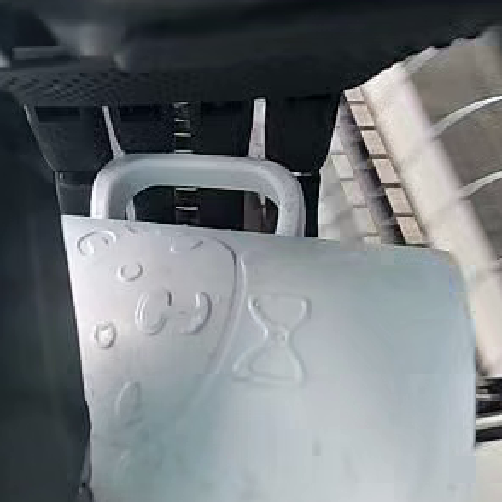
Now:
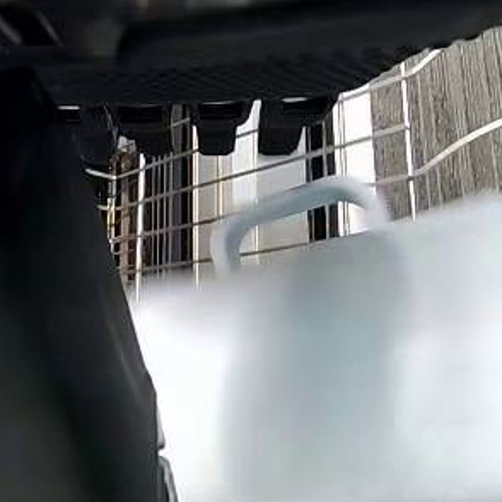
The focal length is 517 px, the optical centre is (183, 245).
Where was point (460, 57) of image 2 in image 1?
hidden
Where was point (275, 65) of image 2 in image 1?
on the gripper
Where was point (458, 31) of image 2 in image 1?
on the gripper
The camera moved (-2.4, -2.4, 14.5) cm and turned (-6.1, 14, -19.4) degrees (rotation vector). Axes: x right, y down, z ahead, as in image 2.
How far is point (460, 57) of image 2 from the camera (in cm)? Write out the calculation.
Same point in image 1: hidden, so can't triangulate
Estimated depth ≈ 60.4 cm
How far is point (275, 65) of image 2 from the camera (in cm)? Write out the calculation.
Same point in image 1: it moves with the camera, so can't triangulate
Estimated depth ≈ 7.7 cm
